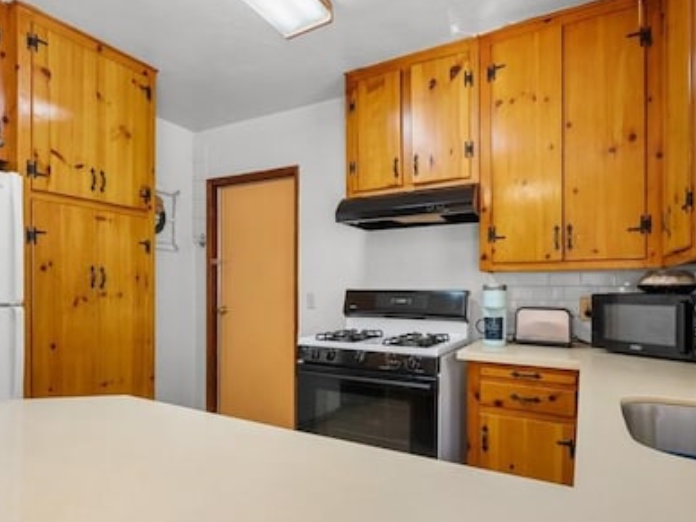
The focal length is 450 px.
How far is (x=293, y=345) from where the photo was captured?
3235 millimetres

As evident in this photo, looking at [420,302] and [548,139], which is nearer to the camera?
[548,139]

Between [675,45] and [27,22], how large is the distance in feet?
9.10

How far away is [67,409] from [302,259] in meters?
2.28

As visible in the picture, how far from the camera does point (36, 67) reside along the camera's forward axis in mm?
2135

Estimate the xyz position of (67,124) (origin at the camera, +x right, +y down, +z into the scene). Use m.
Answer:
(-1.45, -0.69, 2.25)

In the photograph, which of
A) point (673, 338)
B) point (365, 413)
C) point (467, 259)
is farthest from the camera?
point (467, 259)

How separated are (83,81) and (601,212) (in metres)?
2.70

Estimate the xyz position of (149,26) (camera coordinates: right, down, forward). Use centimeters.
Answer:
(-101, -117, 227)

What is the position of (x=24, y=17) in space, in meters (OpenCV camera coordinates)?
(-1.54, -1.15, 2.09)

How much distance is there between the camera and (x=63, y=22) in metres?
2.24

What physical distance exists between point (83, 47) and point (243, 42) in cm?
84

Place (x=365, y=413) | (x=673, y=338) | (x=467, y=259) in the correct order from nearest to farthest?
(x=673, y=338) → (x=365, y=413) → (x=467, y=259)

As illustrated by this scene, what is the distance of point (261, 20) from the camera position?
2.24 metres

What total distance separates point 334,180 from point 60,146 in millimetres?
1646

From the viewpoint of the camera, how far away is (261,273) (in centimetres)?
344

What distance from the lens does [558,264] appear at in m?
2.31

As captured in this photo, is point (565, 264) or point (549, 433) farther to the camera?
point (565, 264)

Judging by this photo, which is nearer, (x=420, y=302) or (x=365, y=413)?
(x=365, y=413)

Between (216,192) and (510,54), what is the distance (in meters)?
2.33

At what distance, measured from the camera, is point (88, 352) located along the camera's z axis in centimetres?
227

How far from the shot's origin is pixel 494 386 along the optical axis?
208 cm

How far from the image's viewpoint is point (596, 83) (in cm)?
225
